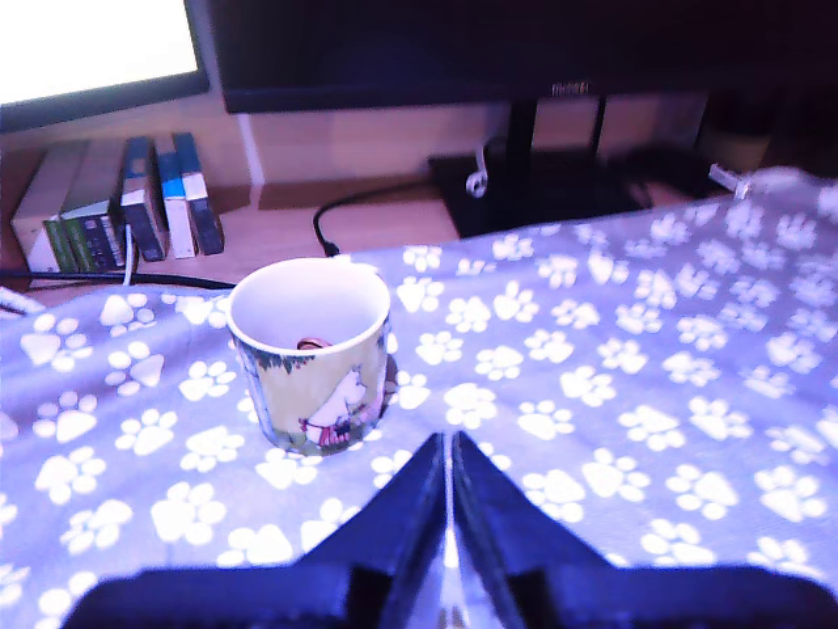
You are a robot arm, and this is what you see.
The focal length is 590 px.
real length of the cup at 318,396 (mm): 108
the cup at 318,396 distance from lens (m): 0.293
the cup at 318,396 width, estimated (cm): 7.3
